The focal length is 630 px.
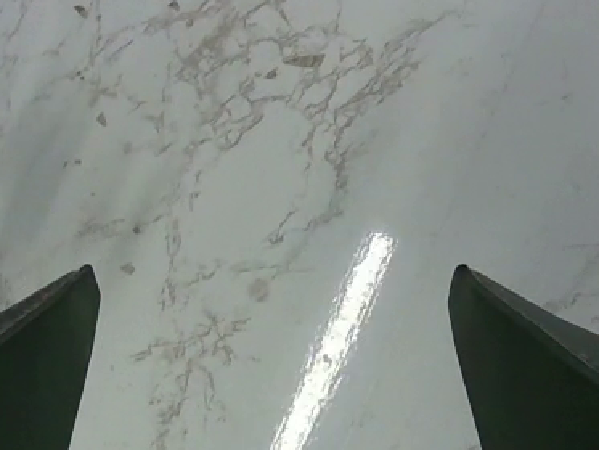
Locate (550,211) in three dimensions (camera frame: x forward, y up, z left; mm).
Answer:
(301, 7, -119)

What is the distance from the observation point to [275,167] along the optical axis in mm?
361

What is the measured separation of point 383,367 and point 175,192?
163mm

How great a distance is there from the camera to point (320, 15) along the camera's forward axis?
36.2 centimetres

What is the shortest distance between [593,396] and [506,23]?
0.274 meters

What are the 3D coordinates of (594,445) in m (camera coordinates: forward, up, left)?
(0.085, -0.029, -0.039)

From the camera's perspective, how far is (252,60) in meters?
0.376

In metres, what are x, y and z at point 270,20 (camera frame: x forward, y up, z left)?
(0.375, 0.124, 0.018)

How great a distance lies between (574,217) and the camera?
0.972 feet

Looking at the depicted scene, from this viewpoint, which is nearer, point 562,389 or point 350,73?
point 562,389

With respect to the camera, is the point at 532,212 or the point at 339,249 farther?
the point at 339,249

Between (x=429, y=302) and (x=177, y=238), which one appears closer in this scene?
(x=429, y=302)

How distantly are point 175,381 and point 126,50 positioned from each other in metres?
0.219

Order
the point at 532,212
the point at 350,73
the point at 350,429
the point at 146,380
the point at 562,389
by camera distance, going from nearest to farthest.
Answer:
the point at 562,389, the point at 532,212, the point at 350,429, the point at 350,73, the point at 146,380

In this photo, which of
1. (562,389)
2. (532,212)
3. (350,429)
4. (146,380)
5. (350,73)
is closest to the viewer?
(562,389)

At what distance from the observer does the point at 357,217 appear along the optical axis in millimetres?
338

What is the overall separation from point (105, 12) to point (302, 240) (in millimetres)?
224

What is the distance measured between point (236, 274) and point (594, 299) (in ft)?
0.607

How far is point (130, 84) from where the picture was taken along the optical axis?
411 millimetres

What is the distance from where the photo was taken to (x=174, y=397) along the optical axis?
36.8 centimetres

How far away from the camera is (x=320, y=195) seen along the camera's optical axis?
0.348m

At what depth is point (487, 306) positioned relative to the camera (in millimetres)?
127

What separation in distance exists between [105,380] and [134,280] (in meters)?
0.064
